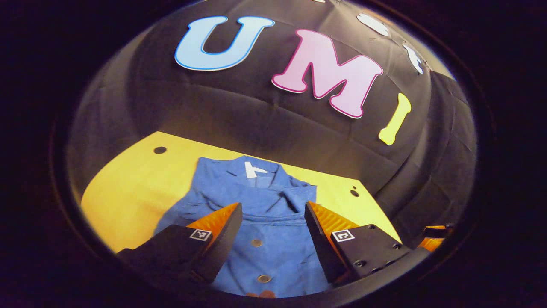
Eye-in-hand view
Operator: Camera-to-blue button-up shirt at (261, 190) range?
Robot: Close to 39 centimetres.
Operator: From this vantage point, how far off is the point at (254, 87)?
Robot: 37 centimetres, roughly.
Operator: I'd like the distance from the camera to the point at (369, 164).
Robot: About 61 centimetres from the camera.
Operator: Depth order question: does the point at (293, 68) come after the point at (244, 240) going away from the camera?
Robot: Yes
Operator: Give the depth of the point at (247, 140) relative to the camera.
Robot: The camera is 50 centimetres from the point at (247, 140).
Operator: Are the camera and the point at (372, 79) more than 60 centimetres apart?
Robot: No
